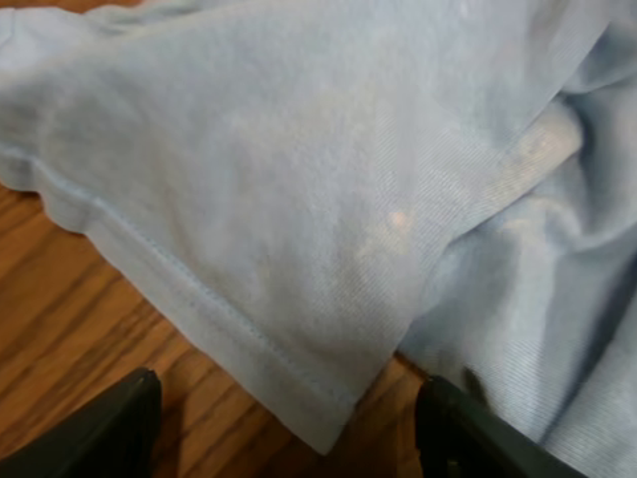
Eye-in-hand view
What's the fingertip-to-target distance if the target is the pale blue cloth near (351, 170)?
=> 5.3 centimeters
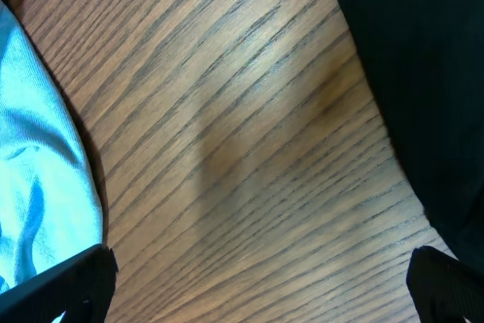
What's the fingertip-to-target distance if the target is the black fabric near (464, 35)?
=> 12.0 centimeters
